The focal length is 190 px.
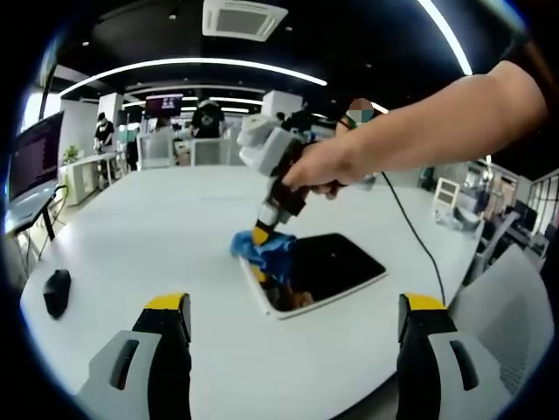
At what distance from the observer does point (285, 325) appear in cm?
19.4

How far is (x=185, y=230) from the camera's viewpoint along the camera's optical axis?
0.357 m

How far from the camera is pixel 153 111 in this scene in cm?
204.0

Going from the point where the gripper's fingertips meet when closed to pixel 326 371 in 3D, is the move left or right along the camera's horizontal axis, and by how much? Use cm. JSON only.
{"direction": "right", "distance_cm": 4.1}

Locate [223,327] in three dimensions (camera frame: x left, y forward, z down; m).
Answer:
(0.076, 0.176, 0.132)

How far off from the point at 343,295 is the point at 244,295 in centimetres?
14.3

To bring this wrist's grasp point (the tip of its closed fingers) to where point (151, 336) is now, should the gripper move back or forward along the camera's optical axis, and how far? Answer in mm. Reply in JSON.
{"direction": "back", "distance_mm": 72}

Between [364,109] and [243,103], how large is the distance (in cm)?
504.0

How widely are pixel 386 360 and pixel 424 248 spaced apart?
37.6cm

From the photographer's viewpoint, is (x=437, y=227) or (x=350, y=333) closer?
(x=350, y=333)

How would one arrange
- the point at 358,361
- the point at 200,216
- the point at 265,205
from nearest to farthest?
the point at 358,361, the point at 265,205, the point at 200,216

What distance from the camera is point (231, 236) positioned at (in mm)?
367

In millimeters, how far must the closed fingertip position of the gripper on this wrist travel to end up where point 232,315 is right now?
123

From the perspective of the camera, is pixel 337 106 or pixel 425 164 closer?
pixel 425 164

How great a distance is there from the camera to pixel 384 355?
0.151 meters

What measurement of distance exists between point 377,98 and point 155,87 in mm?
6524

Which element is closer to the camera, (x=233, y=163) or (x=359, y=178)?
(x=359, y=178)

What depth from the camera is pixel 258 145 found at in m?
0.226

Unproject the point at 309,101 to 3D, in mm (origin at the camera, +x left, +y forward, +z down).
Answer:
(-632, 4911, -3419)

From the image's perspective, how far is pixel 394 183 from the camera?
4.247ft

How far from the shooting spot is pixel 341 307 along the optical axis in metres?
0.229

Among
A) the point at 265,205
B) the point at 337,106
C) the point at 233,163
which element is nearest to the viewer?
the point at 265,205

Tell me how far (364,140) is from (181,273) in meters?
0.312

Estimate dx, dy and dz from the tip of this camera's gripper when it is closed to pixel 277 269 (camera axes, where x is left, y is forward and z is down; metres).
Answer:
(0.016, 0.163, 0.037)

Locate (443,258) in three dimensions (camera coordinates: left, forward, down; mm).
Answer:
(-419, 363, 121)

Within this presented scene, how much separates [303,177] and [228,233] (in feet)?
0.742

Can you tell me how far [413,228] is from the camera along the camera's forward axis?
0.521 m
